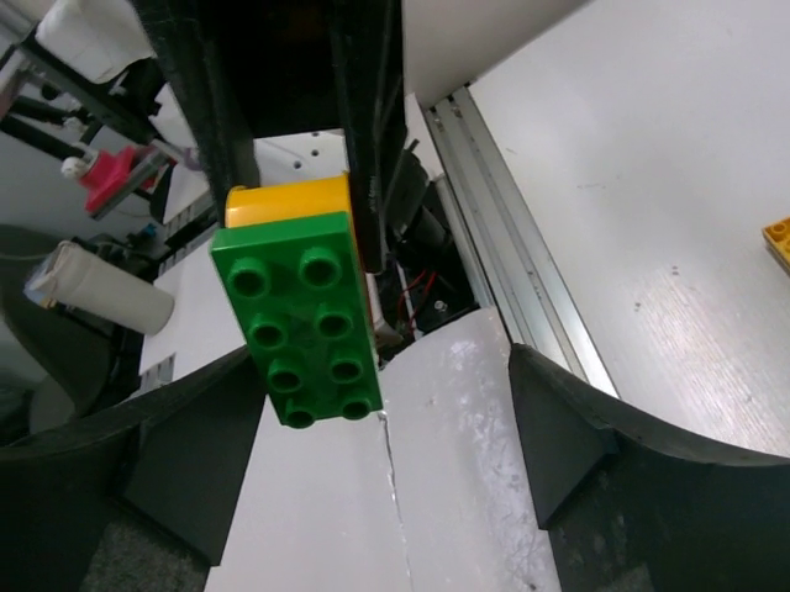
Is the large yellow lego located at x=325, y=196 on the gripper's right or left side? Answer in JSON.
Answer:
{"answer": "left"}
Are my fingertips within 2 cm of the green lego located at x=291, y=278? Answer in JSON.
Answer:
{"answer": false}
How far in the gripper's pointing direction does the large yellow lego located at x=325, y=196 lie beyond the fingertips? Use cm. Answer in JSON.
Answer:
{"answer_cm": 2}
